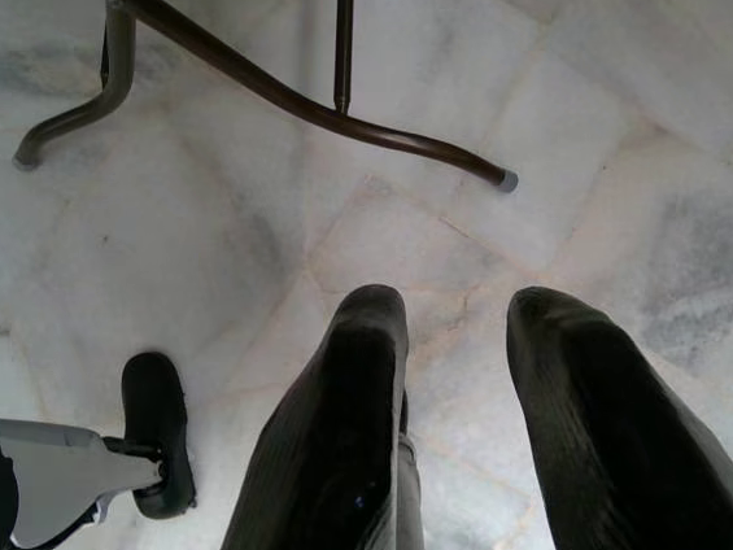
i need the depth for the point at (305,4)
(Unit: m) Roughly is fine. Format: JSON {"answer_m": 0.72}
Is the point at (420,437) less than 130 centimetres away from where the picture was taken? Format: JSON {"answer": true}
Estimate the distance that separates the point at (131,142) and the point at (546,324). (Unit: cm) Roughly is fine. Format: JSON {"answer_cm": 74}
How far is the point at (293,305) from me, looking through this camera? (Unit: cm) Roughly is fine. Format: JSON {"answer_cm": 67}
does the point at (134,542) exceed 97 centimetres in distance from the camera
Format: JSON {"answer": false}
